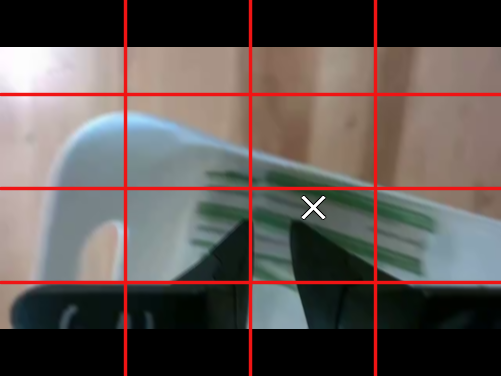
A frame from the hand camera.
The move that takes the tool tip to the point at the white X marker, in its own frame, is 0.02 meters right, 0.01 meters up and 0.01 meters forward.
